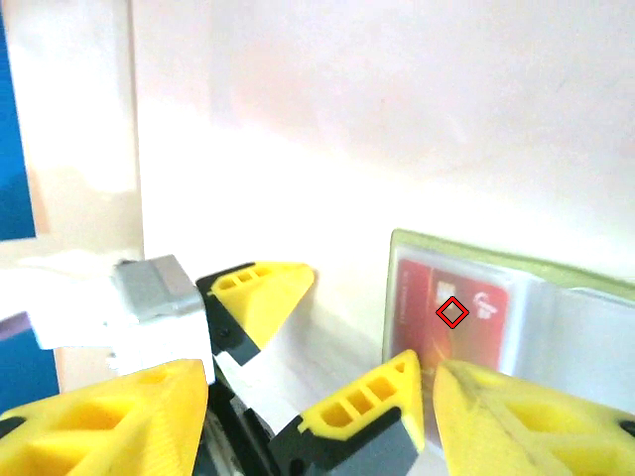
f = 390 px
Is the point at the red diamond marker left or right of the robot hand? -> right
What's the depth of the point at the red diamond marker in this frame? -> 169 mm
